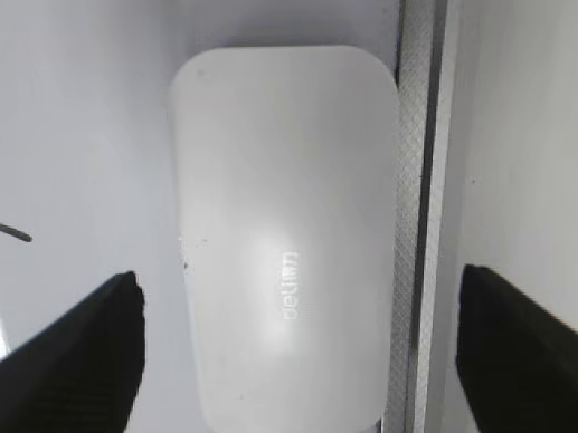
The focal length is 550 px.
### Is the spot at pixel <110, 327> located more distant from the camera compared to the spot at pixel <68, 37>? Reply YES or NO.
NO

### Guess how far the spot at pixel <48, 261> is from the lens.
about 200 mm

### Work out how far the spot at pixel <48, 261> is from the spot at pixel <110, 327>.
about 115 mm

### What's the length of the vector from the spot at pixel <310, 124> to the spot at pixel <31, 39>?
about 90 mm

### Guess how far the spot at pixel <310, 124> is from the lens.
about 150 mm

### the spot at pixel <206, 207> vs the spot at pixel <91, 357>, which is further away
the spot at pixel <206, 207>

### How far is the spot at pixel <31, 39> from me, looking through this camera?
about 167 mm

### If you stretched a string from the spot at pixel <68, 37> straight to the spot at pixel <91, 357>, how long would it be?
about 113 mm

